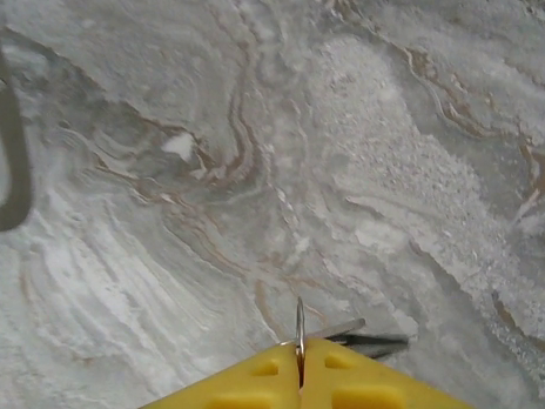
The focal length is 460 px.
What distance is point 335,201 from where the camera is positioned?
0.232m

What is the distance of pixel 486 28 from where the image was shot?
0.272 metres

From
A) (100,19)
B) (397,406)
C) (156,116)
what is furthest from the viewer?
(100,19)

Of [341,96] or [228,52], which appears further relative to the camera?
[228,52]

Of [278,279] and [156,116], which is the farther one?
[156,116]

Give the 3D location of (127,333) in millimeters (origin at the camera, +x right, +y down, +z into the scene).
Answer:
(-68, 61, 221)

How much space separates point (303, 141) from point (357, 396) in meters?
0.197

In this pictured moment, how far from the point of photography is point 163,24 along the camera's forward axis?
35.3 cm

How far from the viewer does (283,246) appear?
0.741 feet

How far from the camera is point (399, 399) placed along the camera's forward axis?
0.225 ft

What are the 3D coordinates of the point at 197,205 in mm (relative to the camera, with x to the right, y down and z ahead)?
(-40, 0, 252)

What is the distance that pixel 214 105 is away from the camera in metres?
0.291

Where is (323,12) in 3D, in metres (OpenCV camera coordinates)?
(0.036, -0.135, 0.317)

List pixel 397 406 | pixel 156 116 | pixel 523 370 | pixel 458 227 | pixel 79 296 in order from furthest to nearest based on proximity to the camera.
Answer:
pixel 156 116 > pixel 79 296 > pixel 458 227 > pixel 523 370 > pixel 397 406

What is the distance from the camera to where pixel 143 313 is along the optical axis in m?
0.224

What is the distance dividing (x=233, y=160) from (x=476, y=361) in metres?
0.159

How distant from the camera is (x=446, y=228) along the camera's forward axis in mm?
210

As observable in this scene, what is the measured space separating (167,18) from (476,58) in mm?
231

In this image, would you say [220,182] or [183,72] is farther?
[183,72]

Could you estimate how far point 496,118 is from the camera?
0.236 meters

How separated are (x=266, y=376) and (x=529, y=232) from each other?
17.0cm

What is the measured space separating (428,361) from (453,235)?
59 millimetres

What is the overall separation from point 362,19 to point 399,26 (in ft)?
0.089
